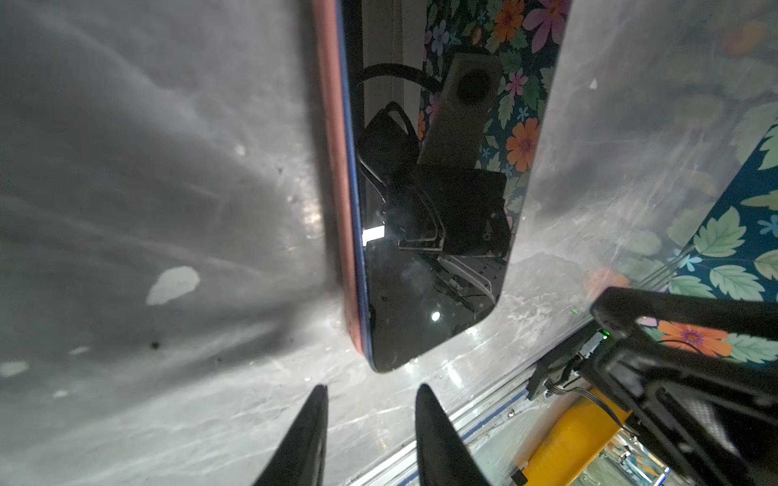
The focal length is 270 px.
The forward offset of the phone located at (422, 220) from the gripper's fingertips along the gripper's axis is 1.8 cm.
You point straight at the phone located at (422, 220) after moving 1.7 cm to the right and 5.6 cm up.
